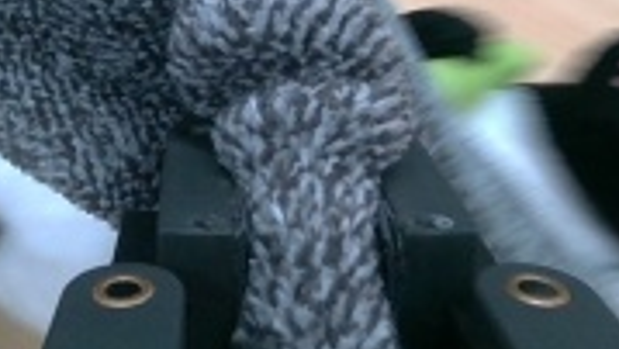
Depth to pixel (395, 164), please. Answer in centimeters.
9cm.
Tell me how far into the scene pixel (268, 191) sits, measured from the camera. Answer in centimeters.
8cm.
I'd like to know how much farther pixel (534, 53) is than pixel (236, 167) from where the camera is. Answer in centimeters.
27cm.
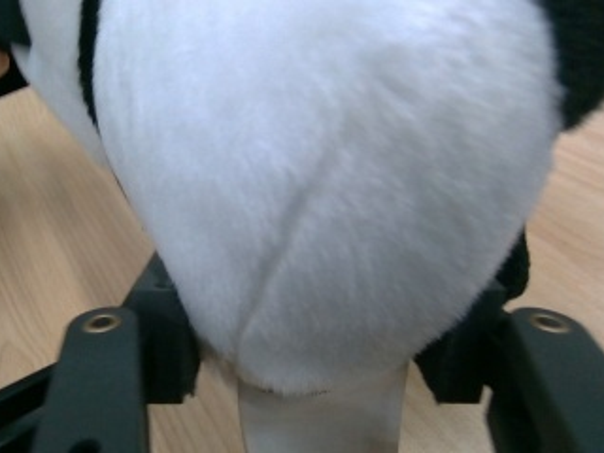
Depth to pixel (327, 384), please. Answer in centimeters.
7cm.
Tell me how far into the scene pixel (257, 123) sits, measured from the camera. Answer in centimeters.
6cm.
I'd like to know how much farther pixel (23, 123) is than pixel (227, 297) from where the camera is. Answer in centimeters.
30cm.
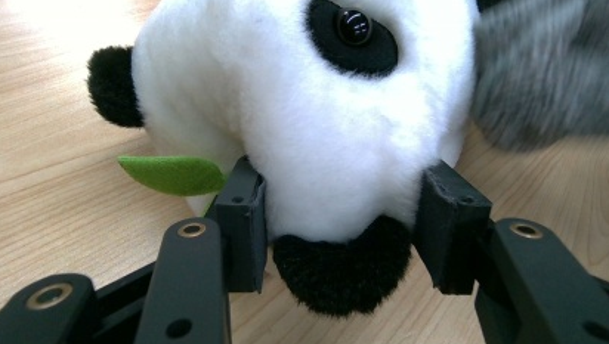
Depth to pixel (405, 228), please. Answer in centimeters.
9cm.
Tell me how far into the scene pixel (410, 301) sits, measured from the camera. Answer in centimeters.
15cm.
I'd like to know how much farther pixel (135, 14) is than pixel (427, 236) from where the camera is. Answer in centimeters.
12cm.
